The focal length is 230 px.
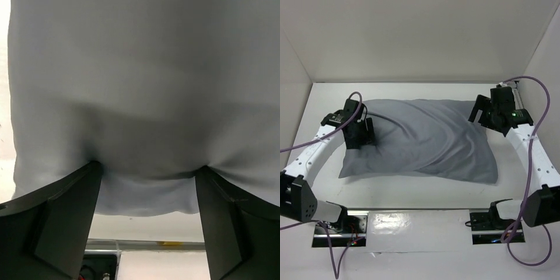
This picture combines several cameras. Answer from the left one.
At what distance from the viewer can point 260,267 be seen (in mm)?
59

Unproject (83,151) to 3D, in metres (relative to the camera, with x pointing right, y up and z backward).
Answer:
(-0.037, -0.008, -0.153)

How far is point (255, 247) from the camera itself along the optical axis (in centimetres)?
5.8

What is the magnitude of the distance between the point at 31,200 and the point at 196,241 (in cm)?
33.7

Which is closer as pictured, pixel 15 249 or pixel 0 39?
pixel 15 249

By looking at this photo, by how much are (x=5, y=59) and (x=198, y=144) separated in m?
0.206

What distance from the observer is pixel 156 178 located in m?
0.155

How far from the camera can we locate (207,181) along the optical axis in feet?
0.372

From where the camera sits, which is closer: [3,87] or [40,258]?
[40,258]

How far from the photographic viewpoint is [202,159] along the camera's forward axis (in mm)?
146

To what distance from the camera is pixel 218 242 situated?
0.091 metres

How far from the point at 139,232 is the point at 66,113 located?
258mm

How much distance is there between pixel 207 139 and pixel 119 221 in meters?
0.236

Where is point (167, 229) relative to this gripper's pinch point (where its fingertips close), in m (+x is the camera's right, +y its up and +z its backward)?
(0.036, -0.118, -0.195)

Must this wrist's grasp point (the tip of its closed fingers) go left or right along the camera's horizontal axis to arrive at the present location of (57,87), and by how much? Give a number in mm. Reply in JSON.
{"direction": "left", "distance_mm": 53}

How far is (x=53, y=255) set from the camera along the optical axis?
85mm

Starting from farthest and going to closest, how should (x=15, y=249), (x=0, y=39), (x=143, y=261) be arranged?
(x=143, y=261) > (x=0, y=39) > (x=15, y=249)

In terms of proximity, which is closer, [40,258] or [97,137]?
[40,258]

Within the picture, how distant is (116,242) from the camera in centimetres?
35.0

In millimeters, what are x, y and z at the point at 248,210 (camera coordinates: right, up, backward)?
(35, -23, -70)

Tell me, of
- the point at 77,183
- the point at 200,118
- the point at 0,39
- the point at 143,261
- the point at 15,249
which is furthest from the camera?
the point at 143,261

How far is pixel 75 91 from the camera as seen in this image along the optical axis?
5.35 inches

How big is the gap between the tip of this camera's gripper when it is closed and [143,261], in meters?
0.285

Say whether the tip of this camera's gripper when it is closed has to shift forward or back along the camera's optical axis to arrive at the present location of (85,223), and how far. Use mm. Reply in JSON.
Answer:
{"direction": "back", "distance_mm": 28}

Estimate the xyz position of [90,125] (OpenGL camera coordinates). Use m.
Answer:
(-0.030, 0.009, -0.143)

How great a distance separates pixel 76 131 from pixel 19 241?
8.9cm
